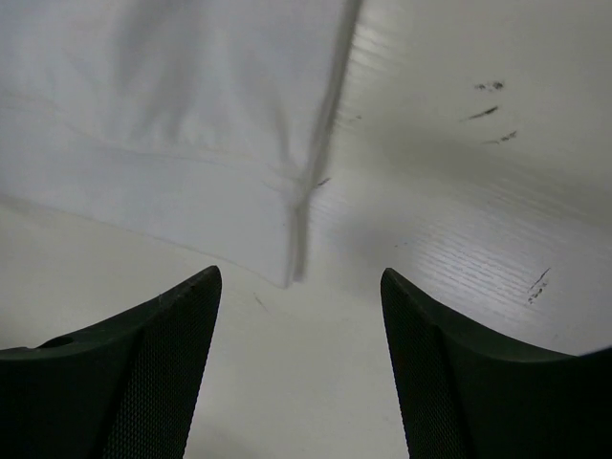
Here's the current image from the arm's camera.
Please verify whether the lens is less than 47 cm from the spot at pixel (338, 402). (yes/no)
yes

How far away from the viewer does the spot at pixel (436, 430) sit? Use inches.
The distance between the lens and the spot at pixel (436, 430) is 3.2 in.

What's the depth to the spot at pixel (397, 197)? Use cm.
The camera sees the spot at pixel (397, 197) at a depth of 18.8 cm.

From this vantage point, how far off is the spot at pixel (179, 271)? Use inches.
From where the picture was taken, the spot at pixel (179, 271) is about 10.2 in away.

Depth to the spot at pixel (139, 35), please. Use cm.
The range from the camera to the spot at pixel (139, 35) is 19.6 cm.

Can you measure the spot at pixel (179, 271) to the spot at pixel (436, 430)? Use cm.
The vector from the spot at pixel (179, 271) to the spot at pixel (436, 430) has a length of 21.6 cm.

